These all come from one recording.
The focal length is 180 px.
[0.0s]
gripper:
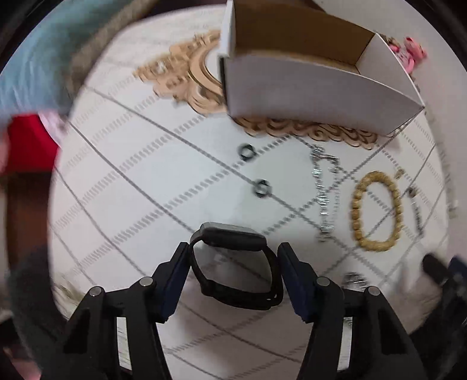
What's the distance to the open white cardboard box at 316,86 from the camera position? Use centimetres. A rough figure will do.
12 cm

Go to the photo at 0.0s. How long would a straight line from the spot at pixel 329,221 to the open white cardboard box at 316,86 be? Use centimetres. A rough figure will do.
11 cm

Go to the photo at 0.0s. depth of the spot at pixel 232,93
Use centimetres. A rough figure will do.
13 cm

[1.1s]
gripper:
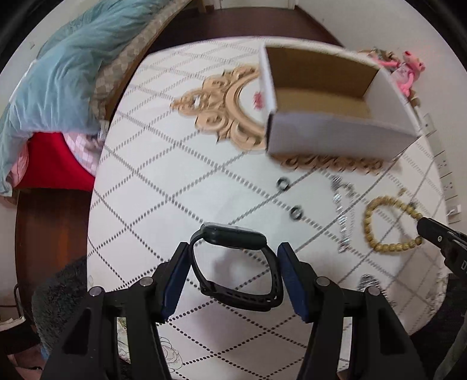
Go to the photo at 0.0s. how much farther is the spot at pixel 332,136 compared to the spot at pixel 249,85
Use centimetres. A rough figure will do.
3 cm

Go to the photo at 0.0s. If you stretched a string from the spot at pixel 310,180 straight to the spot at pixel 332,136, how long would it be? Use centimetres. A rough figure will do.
5 cm

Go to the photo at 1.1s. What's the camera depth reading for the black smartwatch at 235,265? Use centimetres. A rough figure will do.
16 cm

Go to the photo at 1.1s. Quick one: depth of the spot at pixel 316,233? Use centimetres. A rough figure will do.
17 cm

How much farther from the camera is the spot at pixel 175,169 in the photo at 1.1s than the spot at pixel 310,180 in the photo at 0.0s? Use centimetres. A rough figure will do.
6 cm

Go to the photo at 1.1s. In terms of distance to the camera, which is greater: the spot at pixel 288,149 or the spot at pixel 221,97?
the spot at pixel 221,97

